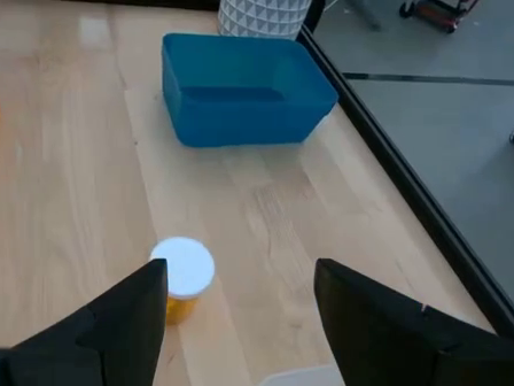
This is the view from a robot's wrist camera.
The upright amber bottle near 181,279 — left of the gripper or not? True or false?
True.
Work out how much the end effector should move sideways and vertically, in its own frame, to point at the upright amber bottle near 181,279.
Shift 2.6 cm left and 7.4 cm down.
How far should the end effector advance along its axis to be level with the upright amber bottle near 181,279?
Something like 11.7 cm.
